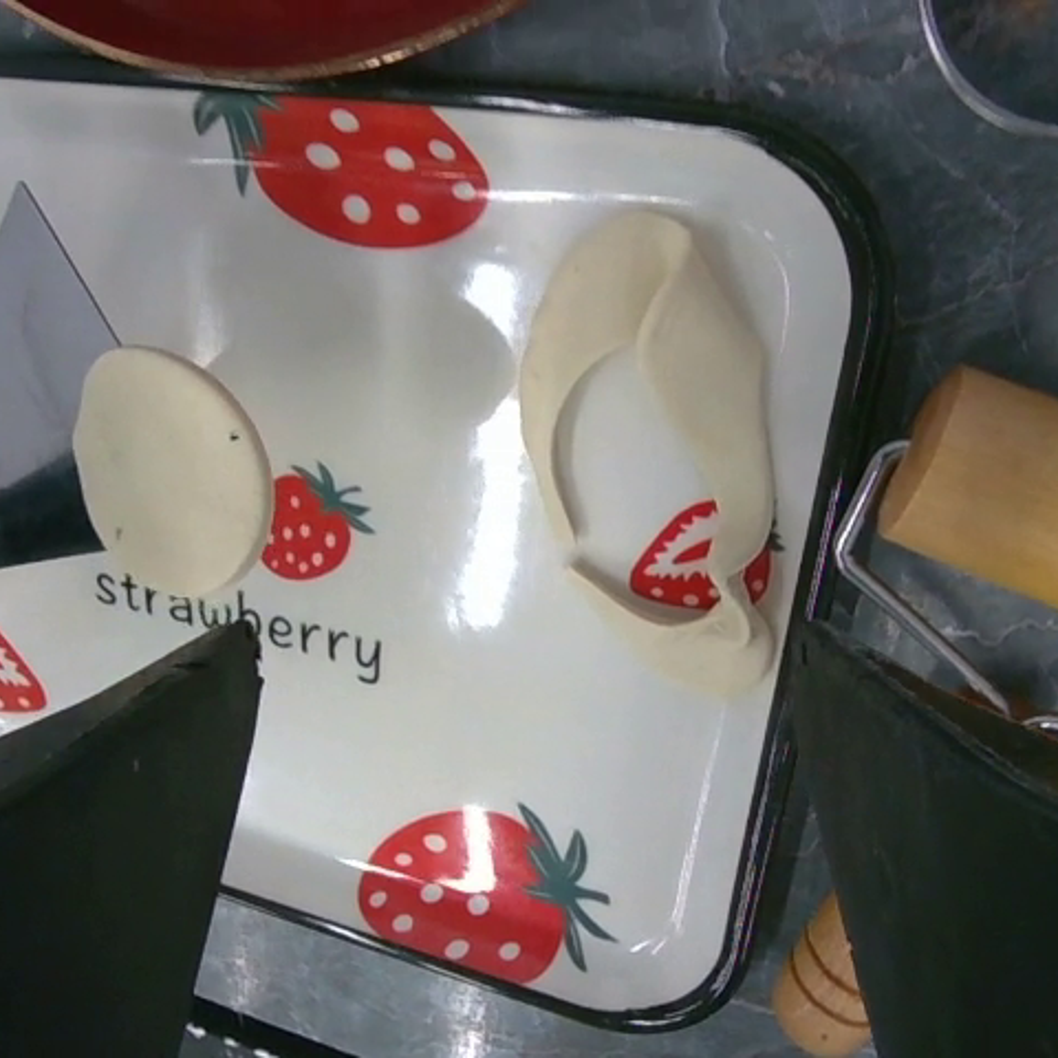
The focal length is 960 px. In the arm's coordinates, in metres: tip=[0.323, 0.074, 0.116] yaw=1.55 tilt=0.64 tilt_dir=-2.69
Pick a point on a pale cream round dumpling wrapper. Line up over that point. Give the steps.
Pale cream round dumpling wrapper: at (168, 446)
Going straight down, the gripper lands at: (661, 473)
Offset right in the picture ≈ -0.089 m
Offset up in the picture ≈ 0.017 m
Picture right, in the arm's axes = (cos(yaw), sin(yaw)) = (cos(1.55), sin(1.55)) = (0.021, 1.000)
Picture up, in the arm's axes = (-sin(yaw), cos(yaw)) = (-1.000, 0.021)
Move = offset right * picture right + offset up * picture up = -0.089 * (0.021, 1.000) + 0.017 * (-1.000, 0.021) = (-0.019, -0.089) m
New position = tip + move = (0.323, 0.074) + (-0.019, -0.089) = (0.304, -0.015) m
Length of the move = sqrt((-0.019)^2 + (-0.089)^2) = 0.091 m
Lined up before moving (within 0.02 m)? 0.091 >= 0.02, so no
